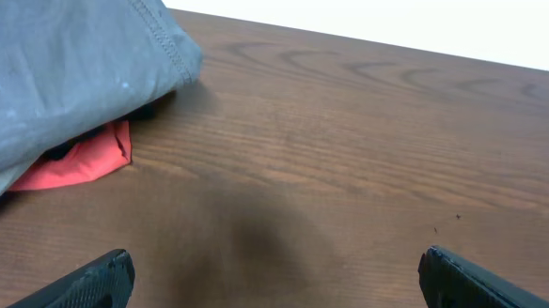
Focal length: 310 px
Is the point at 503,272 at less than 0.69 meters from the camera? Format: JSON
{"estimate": true}
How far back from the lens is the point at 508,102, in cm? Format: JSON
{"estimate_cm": 50.2}
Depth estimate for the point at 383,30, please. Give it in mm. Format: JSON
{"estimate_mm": 546}
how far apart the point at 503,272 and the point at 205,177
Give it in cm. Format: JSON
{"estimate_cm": 31.7}
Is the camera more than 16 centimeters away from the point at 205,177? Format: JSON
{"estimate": true}
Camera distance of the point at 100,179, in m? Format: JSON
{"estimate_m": 0.297}
